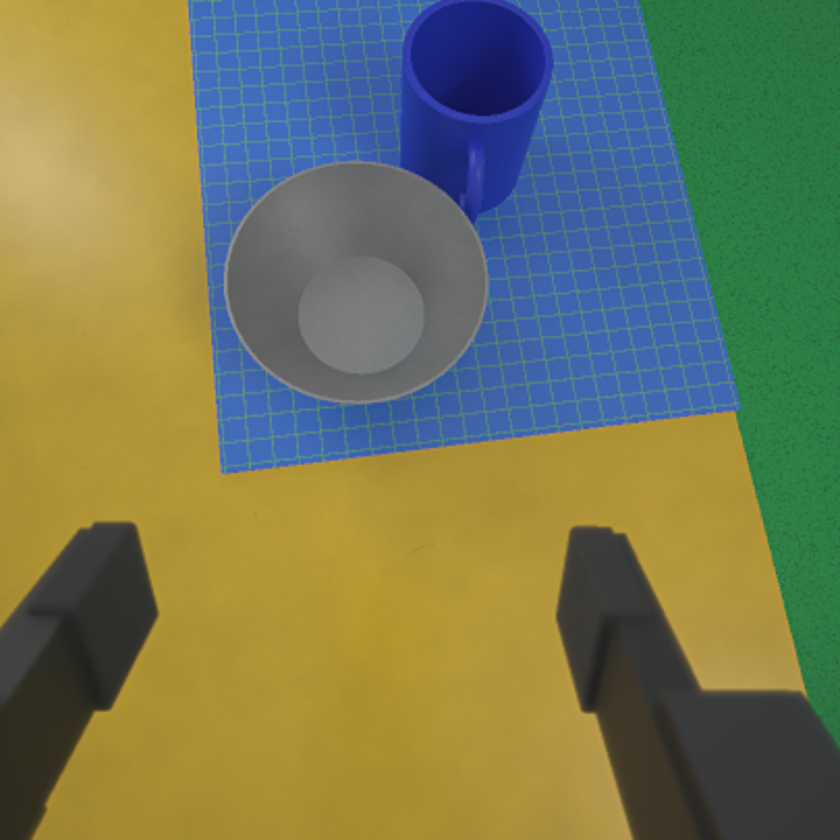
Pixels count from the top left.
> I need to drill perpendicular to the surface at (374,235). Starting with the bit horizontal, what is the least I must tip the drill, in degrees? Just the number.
34
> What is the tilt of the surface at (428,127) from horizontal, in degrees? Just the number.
90
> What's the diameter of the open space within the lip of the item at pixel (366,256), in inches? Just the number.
6.0
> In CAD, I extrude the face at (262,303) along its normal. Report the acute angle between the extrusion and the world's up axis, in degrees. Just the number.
57
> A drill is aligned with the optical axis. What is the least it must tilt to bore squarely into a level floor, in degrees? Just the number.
14
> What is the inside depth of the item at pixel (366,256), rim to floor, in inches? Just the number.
2.1
